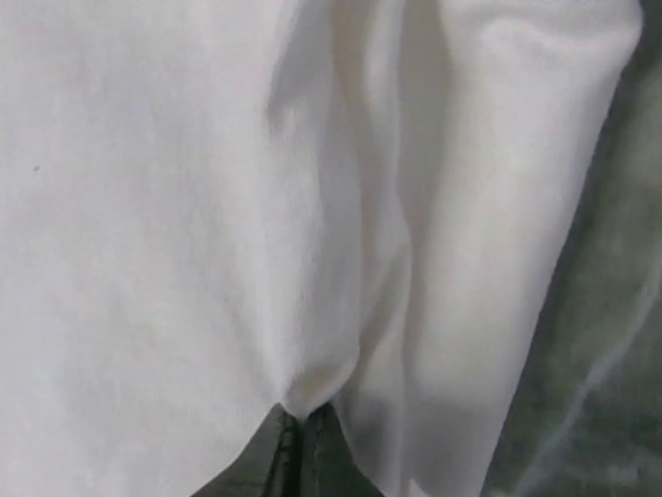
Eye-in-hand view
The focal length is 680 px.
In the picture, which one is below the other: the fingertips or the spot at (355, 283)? the fingertips
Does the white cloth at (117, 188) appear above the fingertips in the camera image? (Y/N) Y
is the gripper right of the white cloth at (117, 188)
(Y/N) Y
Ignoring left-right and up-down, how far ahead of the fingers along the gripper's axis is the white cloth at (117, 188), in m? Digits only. 0.050
